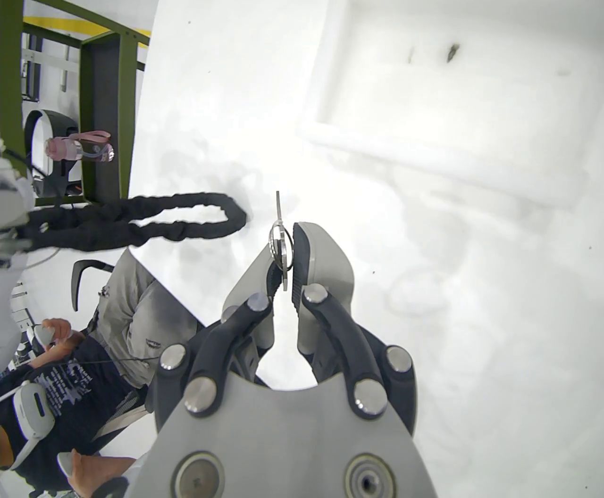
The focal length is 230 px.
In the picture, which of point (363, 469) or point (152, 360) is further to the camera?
point (152, 360)

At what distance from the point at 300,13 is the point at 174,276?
20.25 inches

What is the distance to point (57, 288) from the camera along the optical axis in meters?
2.75

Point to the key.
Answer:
(281,255)

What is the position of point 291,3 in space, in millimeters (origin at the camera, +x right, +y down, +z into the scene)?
(-4, -306, 261)

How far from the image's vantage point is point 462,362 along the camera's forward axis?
0.25 meters

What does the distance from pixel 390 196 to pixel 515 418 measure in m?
0.30

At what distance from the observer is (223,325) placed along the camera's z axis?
7.6 cm

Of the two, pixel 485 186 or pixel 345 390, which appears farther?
pixel 485 186

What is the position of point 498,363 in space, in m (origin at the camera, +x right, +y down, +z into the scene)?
(0.230, 0.135, 0.233)

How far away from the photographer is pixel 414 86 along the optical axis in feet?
0.69

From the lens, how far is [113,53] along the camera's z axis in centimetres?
74.8

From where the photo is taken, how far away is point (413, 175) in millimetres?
242

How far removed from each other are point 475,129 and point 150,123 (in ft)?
1.75

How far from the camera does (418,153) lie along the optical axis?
0.683 ft

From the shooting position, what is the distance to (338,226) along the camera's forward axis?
0.970 feet

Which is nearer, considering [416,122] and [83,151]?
[416,122]

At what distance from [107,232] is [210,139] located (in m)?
0.25
